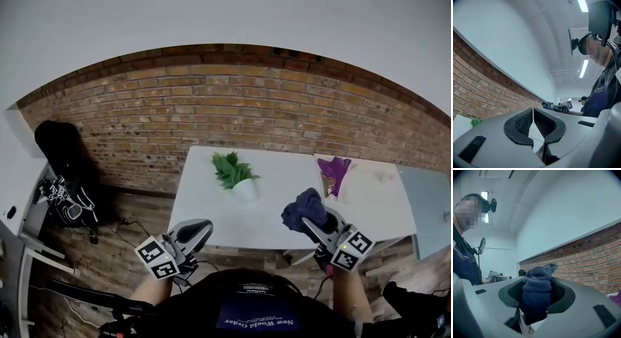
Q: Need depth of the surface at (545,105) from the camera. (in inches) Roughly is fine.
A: 12 inches
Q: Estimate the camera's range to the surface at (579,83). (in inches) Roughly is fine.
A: 119 inches
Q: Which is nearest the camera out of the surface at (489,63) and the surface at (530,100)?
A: The surface at (489,63)
